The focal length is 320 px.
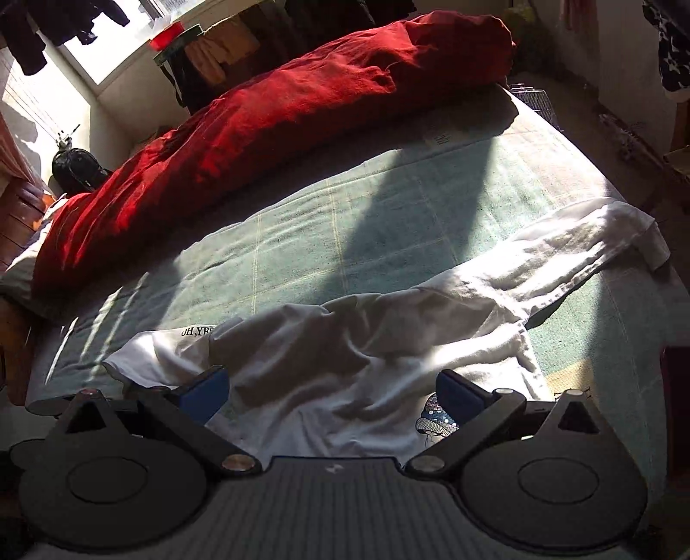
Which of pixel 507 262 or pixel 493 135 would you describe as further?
pixel 493 135

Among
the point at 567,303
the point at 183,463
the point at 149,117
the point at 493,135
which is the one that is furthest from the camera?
the point at 149,117

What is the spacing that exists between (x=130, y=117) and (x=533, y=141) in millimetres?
2752

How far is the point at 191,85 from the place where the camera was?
138.0 cm

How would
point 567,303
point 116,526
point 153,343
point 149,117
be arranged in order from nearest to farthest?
point 116,526
point 567,303
point 153,343
point 149,117

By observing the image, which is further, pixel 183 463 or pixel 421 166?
pixel 421 166

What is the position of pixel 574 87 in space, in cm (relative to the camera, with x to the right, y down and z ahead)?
(142.7, -125.3, 119.8)

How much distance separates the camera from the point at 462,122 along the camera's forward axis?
56.2 centimetres

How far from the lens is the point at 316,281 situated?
0.485 metres

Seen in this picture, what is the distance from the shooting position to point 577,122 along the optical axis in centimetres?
108.3

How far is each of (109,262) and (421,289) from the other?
37.21 inches

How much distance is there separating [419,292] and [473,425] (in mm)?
309

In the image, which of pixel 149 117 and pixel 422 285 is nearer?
pixel 422 285

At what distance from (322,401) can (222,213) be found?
1.718ft

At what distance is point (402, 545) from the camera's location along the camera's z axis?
0.037 meters

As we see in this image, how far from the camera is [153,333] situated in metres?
0.600

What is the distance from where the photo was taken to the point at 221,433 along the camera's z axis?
0.408 meters

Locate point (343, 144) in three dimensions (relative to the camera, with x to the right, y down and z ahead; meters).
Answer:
(0.019, -0.339, 0.659)

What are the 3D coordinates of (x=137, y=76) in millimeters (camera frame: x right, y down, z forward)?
(-1491, -1661, 1649)

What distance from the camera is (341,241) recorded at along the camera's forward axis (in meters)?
0.512

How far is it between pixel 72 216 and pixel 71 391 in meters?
0.742

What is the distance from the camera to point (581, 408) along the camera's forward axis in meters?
0.068

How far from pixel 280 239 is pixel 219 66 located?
143.9cm
